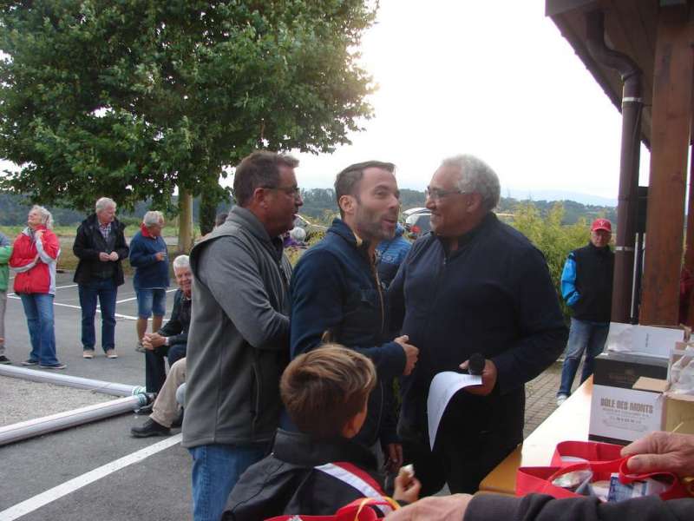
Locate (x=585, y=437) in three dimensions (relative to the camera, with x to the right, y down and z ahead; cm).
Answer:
(93, 69, 249)

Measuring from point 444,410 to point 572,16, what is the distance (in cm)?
374

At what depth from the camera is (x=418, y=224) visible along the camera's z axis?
60.6 ft

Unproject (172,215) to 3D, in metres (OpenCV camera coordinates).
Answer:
(-5.29, -1.35, 19.28)

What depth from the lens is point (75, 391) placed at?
21.3ft

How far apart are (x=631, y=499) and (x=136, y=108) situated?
61.1 feet

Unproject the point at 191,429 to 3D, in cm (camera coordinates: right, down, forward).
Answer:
(-56, 61, 229)

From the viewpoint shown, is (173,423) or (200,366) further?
(173,423)

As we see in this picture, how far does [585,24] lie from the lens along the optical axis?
16.4ft

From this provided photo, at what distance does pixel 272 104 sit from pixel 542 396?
12279 millimetres

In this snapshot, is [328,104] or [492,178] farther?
[328,104]

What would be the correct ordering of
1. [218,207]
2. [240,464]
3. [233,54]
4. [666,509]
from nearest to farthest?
1. [666,509]
2. [240,464]
3. [233,54]
4. [218,207]

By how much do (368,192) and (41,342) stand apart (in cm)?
652

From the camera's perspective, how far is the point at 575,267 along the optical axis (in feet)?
22.9

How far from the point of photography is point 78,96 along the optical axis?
17.2 metres

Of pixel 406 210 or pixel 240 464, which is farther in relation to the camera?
pixel 406 210

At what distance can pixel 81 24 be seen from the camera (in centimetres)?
1634

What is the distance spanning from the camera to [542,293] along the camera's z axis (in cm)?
241

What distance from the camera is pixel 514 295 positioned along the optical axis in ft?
7.87

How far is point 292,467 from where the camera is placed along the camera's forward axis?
1.76 meters

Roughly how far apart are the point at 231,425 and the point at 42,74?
17024 millimetres

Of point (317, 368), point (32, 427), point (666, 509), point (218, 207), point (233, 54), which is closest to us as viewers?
point (666, 509)

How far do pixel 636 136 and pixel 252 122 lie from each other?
13.4 m
